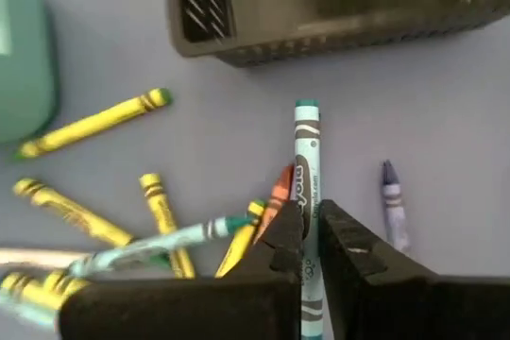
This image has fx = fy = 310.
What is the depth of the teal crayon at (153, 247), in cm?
15.0
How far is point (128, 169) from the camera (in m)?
0.163
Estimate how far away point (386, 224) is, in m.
0.154
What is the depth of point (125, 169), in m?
0.163
